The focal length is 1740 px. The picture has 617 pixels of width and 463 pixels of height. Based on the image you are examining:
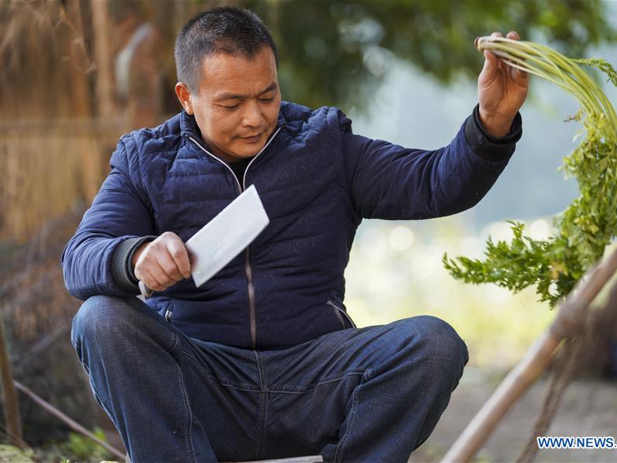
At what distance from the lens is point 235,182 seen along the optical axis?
16.1 feet

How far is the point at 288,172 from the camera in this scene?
501cm

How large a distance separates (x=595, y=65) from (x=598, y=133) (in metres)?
0.17

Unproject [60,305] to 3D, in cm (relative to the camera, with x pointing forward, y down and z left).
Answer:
(868, 37, 124)

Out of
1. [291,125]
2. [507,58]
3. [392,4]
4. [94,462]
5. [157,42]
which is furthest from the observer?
[392,4]

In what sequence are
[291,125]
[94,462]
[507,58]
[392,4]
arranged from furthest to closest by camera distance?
[392,4]
[94,462]
[291,125]
[507,58]

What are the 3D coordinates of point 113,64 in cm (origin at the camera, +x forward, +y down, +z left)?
(988, -95, 111)

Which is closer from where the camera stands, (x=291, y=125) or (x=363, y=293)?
(x=291, y=125)

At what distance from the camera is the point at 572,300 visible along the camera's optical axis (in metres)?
3.37

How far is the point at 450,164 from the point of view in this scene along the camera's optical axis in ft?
15.4

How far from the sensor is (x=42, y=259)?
9073 millimetres

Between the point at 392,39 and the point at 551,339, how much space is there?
1206cm

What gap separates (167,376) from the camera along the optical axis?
14.1 feet

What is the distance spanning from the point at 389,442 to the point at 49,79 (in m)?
8.94

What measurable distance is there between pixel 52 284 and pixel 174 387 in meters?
4.52

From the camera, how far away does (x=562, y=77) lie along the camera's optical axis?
4038 millimetres

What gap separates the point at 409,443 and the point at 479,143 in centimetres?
80

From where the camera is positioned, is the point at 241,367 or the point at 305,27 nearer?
the point at 241,367

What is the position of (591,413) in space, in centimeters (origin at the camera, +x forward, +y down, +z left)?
(1068, 112, -174)

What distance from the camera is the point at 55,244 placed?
944cm

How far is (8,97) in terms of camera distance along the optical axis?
41.5ft

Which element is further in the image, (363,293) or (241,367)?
(363,293)

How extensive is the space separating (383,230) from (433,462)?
47.8 ft
